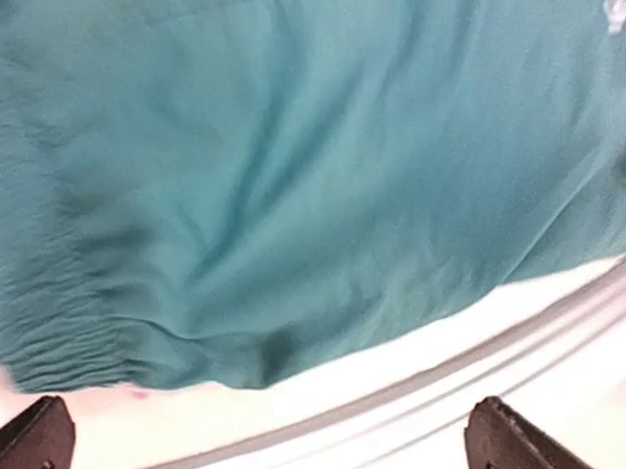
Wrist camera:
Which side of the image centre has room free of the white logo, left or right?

left

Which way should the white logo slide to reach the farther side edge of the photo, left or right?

left

